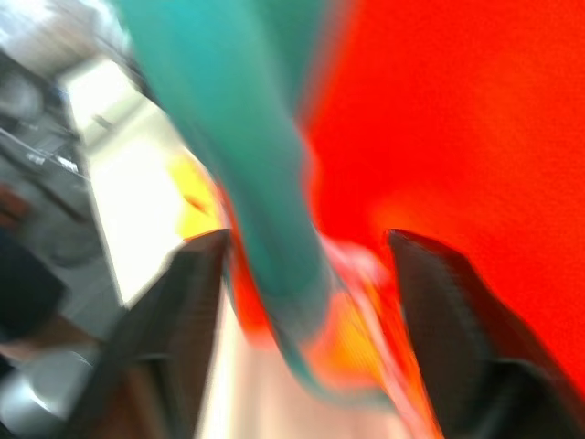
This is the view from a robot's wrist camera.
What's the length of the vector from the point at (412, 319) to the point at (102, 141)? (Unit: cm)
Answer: 51.6
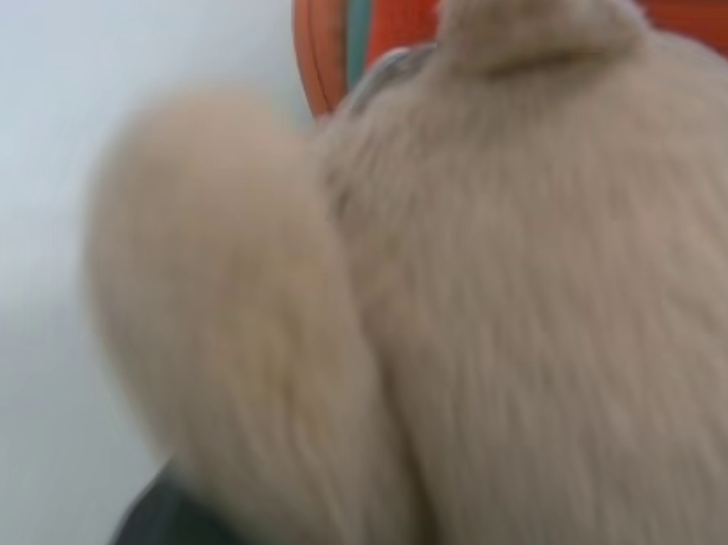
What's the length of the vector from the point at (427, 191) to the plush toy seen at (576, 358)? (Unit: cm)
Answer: 2.0
